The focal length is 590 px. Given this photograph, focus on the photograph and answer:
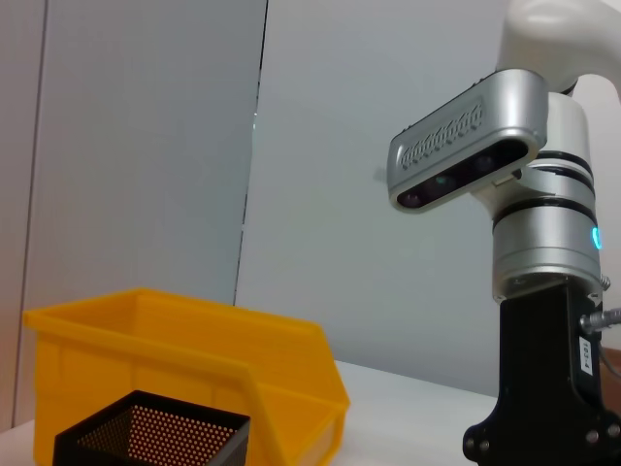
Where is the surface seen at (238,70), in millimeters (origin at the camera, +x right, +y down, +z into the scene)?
(-89, -224, 803)

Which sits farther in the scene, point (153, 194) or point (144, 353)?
point (153, 194)

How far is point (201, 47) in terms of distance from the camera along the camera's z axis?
27.76 inches

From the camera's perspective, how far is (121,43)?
57.1 centimetres

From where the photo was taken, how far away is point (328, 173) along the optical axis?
2.844 ft

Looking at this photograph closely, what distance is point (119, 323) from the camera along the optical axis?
525mm

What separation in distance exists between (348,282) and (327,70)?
1.022ft

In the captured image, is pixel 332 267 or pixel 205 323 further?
pixel 332 267

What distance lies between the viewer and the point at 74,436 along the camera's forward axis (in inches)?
11.26

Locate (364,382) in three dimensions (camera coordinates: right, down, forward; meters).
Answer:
(0.075, 0.182, 0.732)

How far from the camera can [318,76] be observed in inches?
33.87

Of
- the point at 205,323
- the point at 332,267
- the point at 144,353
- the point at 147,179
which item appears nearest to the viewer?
the point at 144,353

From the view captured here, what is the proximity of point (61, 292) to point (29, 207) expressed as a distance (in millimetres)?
90

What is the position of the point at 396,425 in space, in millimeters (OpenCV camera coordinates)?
(95, 196, 612)

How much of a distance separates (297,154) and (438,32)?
0.259m

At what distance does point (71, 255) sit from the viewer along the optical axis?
547 mm

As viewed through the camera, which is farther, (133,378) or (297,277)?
(297,277)

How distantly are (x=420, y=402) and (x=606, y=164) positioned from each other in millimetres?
582

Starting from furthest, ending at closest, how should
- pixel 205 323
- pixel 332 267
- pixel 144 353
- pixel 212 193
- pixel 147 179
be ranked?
pixel 332 267 → pixel 212 193 → pixel 147 179 → pixel 205 323 → pixel 144 353

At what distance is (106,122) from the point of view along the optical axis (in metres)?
0.566

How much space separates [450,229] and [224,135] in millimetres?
343

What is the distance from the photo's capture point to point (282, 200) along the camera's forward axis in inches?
34.66

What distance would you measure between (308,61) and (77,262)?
46.8 centimetres
